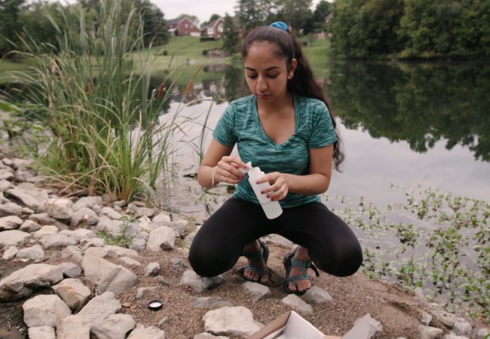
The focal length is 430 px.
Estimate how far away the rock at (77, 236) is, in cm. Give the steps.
Edges: (60, 233), (95, 233)
True span ≈ 19.5 cm
Apparent span = 95 − 60 = 35 px
Distance from the camera = focal length × true span ÷ apparent span = 430 × 19.5 ÷ 35 = 239.6 cm
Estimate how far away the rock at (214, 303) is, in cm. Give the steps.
Edges: (191, 304), (232, 304)
True span ≈ 16.3 cm
Apparent span = 232 − 191 = 41 px
Distance from the camera = focal length × true span ÷ apparent span = 430 × 16.3 ÷ 41 = 171.0 cm
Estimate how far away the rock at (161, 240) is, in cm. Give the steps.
Edges: (147, 238), (175, 238)
True span ≈ 16.1 cm
Apparent span = 175 − 147 = 28 px
Distance from the camera = focal length × true span ÷ apparent span = 430 × 16.1 ÷ 28 = 247.3 cm
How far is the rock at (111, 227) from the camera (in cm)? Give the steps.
Edges: (97, 223), (123, 229)
True span ≈ 16.7 cm
Apparent span = √((123 − 97)² + (229 − 223)²) = 27 px
Distance from the camera = focal length × true span ÷ apparent span = 430 × 16.7 ÷ 27 = 266.0 cm
